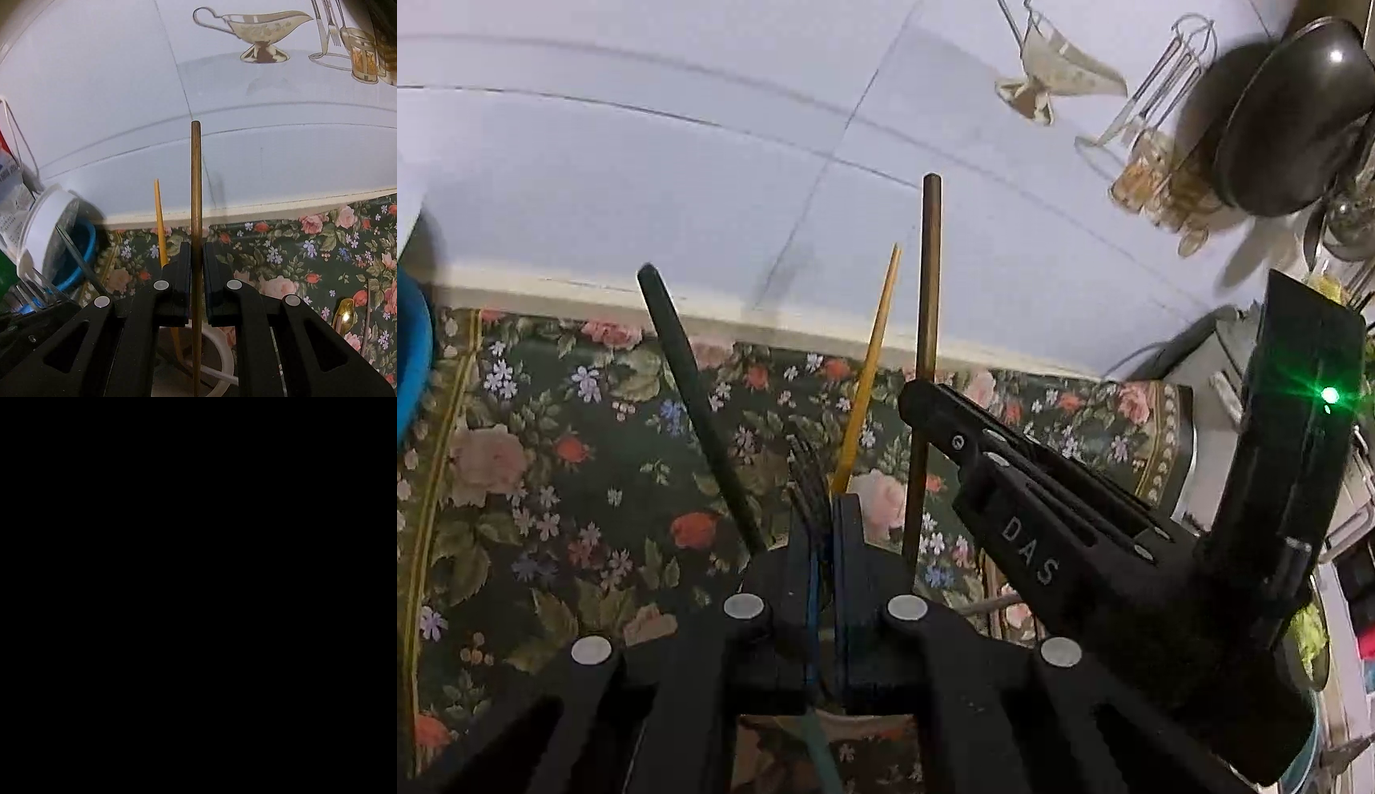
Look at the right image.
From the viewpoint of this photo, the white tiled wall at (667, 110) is 208 mm away.
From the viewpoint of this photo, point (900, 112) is 252 mm away.
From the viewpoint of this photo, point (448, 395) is 211 mm away.
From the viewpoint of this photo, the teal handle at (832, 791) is 206 mm away.
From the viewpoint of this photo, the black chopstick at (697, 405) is 133 mm away.
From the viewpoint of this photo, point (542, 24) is 140 mm away.
